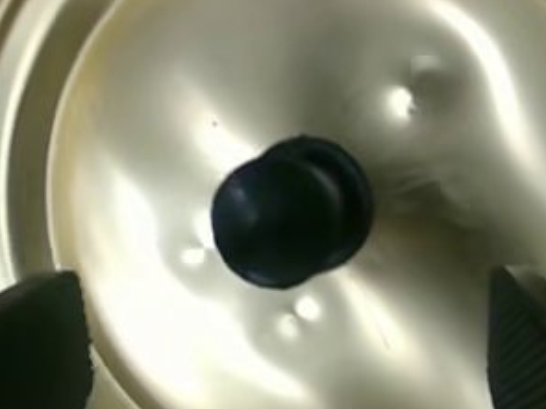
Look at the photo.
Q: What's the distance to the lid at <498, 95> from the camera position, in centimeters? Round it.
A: The lid at <498, 95> sits about 14 centimeters away.
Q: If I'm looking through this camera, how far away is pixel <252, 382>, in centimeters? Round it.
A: The depth is 17 centimeters.
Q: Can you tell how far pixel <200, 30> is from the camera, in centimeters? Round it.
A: That's 17 centimeters.
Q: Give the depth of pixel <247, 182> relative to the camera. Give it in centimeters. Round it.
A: It's 13 centimeters away.
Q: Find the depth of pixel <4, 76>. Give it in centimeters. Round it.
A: Maybe 18 centimeters.
